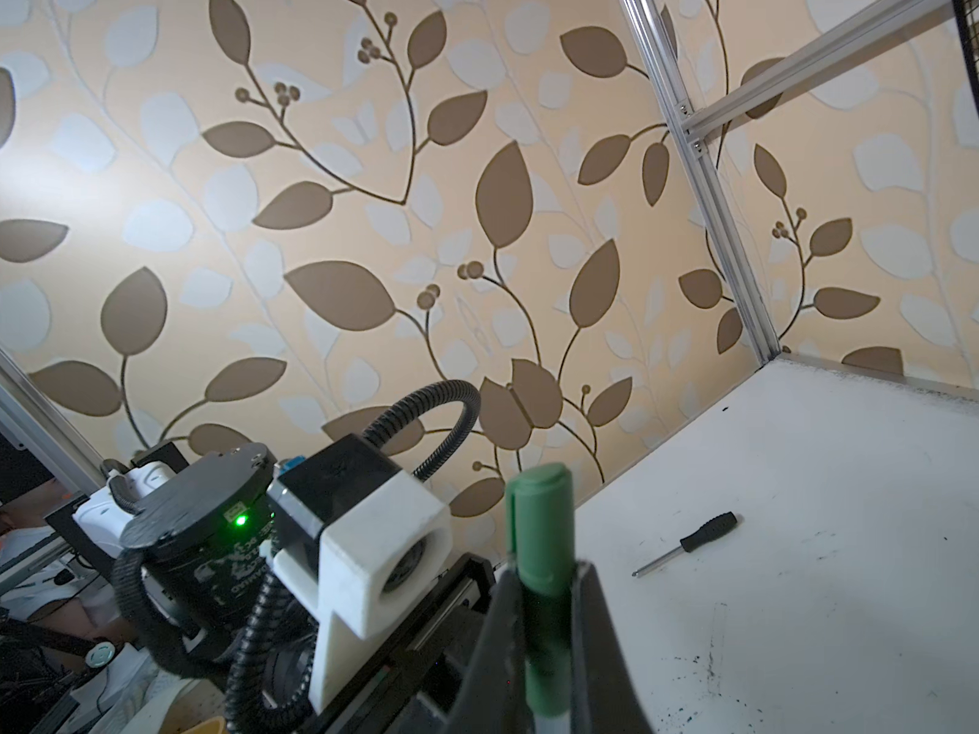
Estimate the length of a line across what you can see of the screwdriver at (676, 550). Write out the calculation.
Physical size: about 14.6 cm
Opposite edges: (632, 576), (735, 517)
Apparent size = sqrt((735 - 632)^2 + (576 - 517)^2) = 119 px
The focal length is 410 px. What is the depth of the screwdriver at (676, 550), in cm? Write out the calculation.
Distance = focal length * physical size / apparent size = 410 * 14.6 / 119 = 50.3 cm
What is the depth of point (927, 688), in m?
0.309
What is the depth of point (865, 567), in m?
0.399
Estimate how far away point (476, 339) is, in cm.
68.9
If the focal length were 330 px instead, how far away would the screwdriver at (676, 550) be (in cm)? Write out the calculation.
Distance = focal length * physical size / apparent size = 330 * 14.6 / 119 = 40.5 cm
